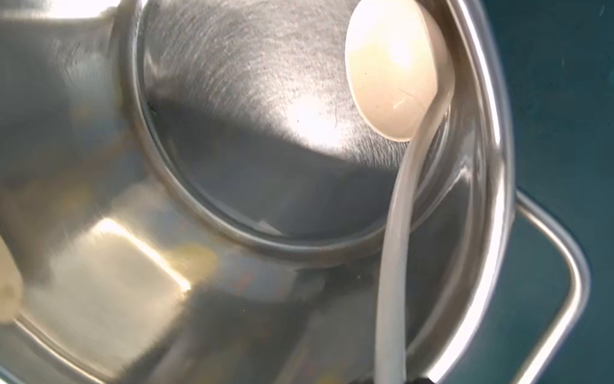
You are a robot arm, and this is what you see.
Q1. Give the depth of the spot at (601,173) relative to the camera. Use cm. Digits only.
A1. 27.0

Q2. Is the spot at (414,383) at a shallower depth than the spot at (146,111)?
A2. Yep

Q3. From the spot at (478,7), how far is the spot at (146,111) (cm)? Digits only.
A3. 27.8

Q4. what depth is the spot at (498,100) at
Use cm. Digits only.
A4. 11.8

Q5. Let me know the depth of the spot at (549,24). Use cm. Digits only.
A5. 25.0

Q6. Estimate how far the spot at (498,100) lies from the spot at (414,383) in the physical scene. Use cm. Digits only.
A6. 8.1

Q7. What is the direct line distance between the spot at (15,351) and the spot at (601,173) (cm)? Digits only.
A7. 36.5

